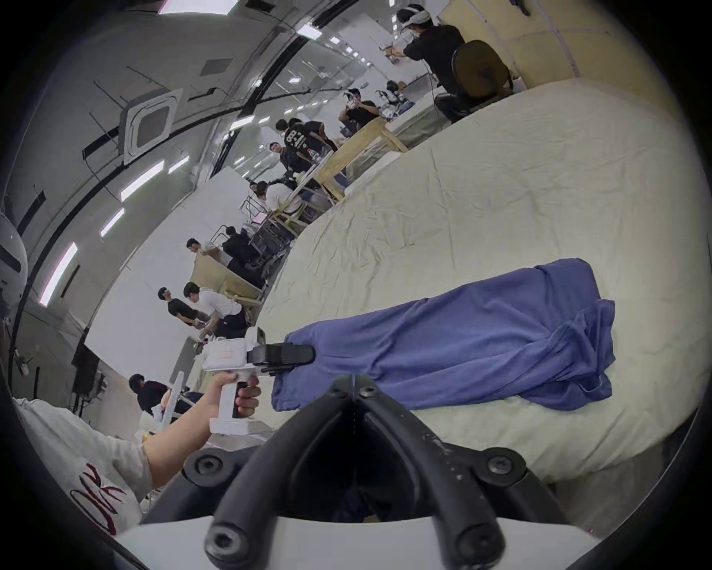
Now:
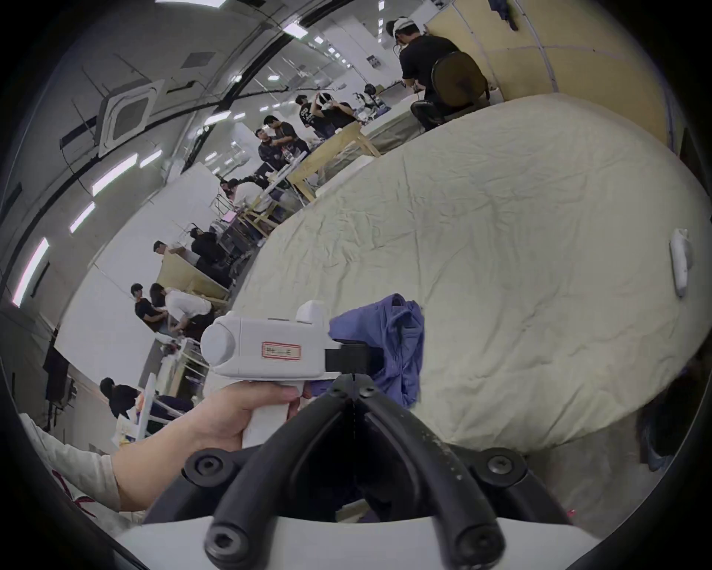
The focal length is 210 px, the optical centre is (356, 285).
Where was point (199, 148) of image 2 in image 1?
[227, 152]
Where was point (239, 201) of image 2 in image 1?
[271, 202]
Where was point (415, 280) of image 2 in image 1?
[450, 279]
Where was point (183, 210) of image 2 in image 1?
[214, 213]
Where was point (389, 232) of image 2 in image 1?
[420, 229]
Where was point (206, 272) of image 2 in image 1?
[239, 273]
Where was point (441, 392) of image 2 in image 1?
[475, 408]
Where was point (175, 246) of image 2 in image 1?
[208, 247]
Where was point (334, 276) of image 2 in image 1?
[363, 276]
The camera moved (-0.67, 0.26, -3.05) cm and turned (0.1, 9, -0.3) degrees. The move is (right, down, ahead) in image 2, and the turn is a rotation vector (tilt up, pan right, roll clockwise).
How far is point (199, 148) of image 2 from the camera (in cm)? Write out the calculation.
Match in image 1: (227, 152)
Lens distortion: too large to triangulate
Depth by eye ≈ 475.5 cm
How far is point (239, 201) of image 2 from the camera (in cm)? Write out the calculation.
Match in image 1: (271, 202)
Lens distortion: too large to triangulate
Depth by eye ≈ 289.4 cm
